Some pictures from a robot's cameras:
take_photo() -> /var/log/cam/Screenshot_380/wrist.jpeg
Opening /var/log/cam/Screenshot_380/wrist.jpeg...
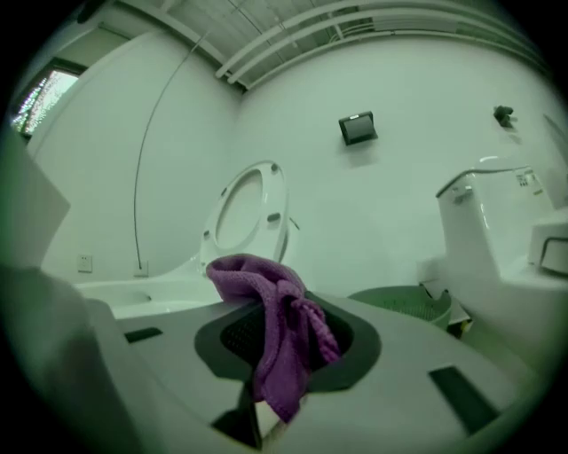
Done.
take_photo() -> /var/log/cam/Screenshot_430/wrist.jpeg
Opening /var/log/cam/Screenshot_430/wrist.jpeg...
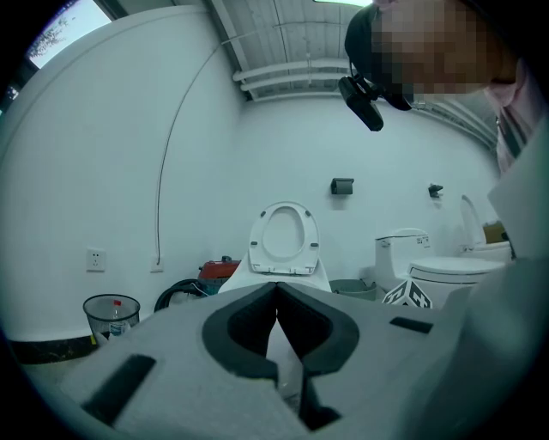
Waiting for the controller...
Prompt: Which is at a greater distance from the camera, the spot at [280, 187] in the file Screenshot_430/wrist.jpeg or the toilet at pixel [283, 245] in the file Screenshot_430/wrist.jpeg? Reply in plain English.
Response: Probably the spot at [280, 187] in the file Screenshot_430/wrist.jpeg.

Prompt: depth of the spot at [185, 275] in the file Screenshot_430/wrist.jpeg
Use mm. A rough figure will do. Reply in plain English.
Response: 749 mm from the camera.

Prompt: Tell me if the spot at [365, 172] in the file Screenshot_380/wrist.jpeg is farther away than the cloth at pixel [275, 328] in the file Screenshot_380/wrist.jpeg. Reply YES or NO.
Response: YES.

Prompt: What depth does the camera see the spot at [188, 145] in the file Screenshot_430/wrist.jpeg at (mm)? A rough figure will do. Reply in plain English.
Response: Around 753 mm.

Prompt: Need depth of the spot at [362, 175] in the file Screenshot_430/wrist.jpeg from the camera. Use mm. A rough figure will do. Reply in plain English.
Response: 1039 mm from the camera.

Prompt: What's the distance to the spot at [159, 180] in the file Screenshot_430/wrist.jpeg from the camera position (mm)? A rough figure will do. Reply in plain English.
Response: The depth is 573 mm.

